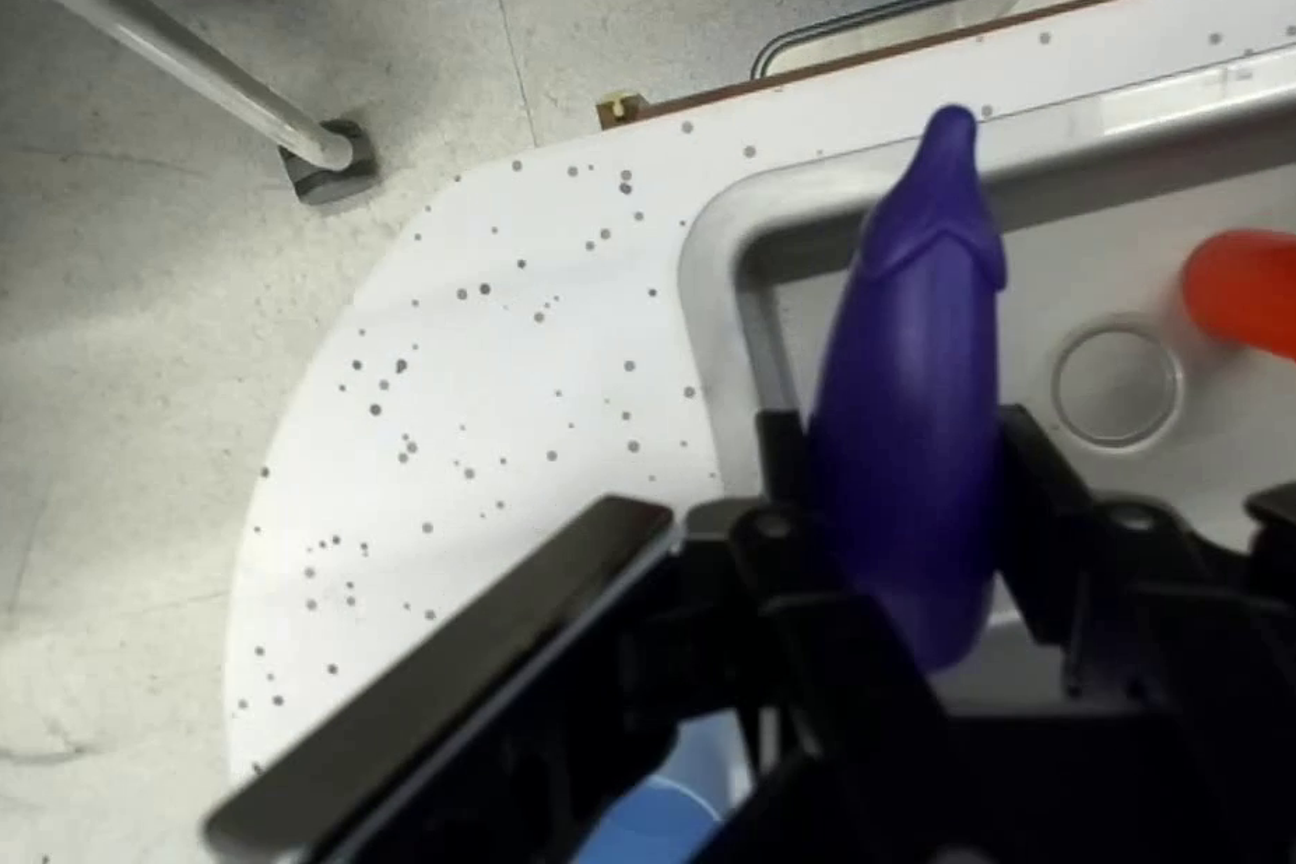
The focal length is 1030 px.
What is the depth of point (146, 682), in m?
0.900
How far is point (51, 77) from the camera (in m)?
0.834
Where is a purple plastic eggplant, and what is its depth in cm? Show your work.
Position in the image: (910, 403)
Edges: (818, 387), (997, 391)
Size in the image = √((997 − 818)² + (391 − 387)²) = 179 px
Physical size ≈ 2.6 cm
Distance from the camera = focal length × physical size ÷ size in the image = 1030 × 2.6 ÷ 179 = 15.0 cm
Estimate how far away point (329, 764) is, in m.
0.085
